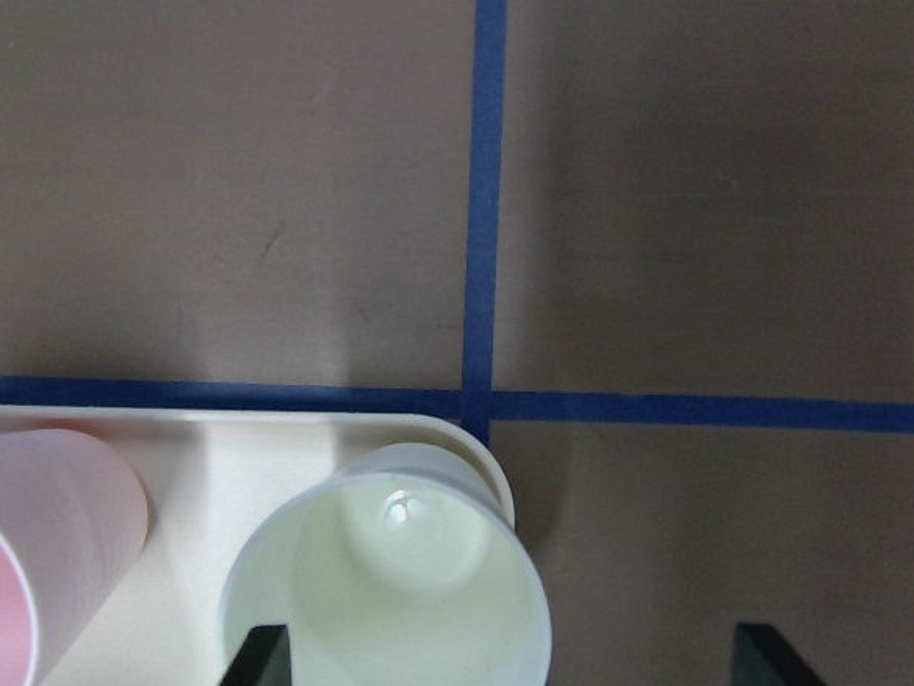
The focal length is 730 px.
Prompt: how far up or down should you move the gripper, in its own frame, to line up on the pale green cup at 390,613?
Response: 1.3 inches down.

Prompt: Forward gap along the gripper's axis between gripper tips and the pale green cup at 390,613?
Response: 3.3 inches.

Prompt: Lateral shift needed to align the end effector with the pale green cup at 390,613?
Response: 1.5 inches left.

